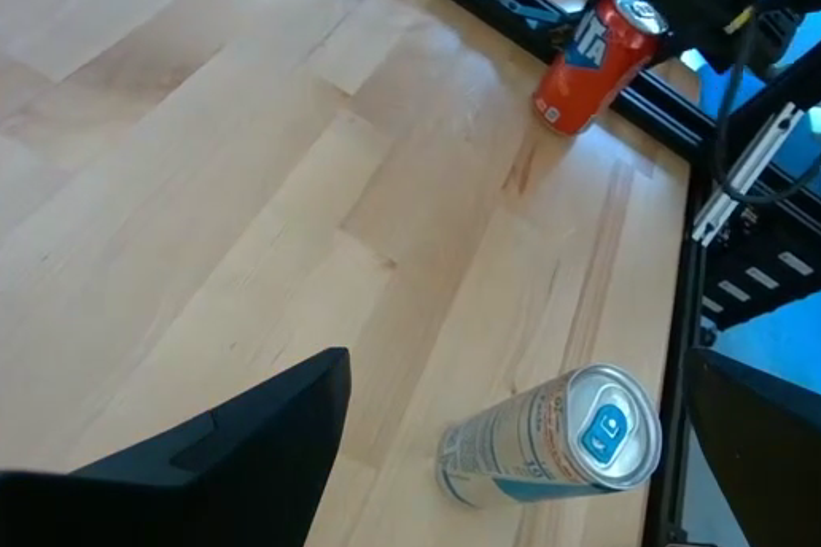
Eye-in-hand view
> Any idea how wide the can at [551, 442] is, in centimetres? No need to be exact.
5 cm
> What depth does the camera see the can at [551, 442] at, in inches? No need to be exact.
8 in
